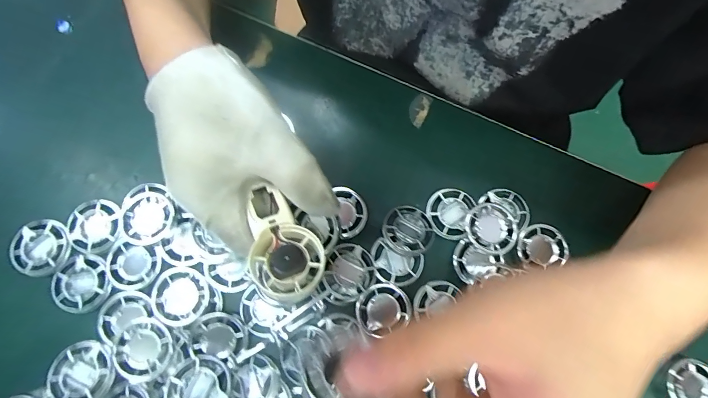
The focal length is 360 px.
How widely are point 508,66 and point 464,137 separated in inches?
2.70

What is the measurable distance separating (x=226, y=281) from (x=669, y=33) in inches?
13.06

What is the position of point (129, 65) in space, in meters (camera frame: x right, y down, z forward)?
(-0.263, -0.157, 0.423)

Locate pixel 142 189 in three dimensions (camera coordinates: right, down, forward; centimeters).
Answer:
(-15.9, -0.7, 27.1)

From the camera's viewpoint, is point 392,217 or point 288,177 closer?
point 288,177

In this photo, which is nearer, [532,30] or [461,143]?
[532,30]

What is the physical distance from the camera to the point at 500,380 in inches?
4.90

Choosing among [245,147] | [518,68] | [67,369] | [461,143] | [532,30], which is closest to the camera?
[245,147]

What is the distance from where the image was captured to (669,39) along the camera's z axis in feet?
0.745

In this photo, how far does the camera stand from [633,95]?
298 mm

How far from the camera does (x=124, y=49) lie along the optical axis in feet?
1.348

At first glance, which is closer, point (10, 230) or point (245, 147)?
point (245, 147)

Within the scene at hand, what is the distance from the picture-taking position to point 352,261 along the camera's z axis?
262mm

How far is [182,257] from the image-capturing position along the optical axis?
0.261 meters

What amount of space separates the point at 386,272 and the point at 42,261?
24.7cm

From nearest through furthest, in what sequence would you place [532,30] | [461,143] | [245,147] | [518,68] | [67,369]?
1. [245,147]
2. [67,369]
3. [532,30]
4. [518,68]
5. [461,143]

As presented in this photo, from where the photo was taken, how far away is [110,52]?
389 millimetres

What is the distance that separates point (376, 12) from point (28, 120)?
13.05 inches

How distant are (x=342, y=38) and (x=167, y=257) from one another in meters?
0.261

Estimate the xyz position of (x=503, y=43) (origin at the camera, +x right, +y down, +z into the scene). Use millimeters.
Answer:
(118, -123, 285)

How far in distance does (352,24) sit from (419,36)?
69mm

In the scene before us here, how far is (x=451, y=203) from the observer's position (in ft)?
0.926

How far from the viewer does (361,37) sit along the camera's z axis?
366mm
